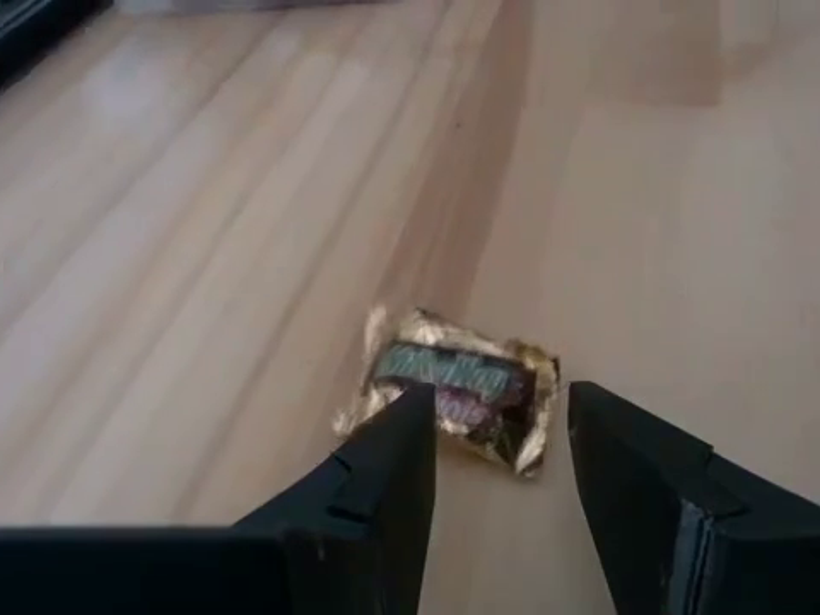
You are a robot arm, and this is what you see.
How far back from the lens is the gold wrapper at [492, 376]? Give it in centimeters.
12.5 cm.

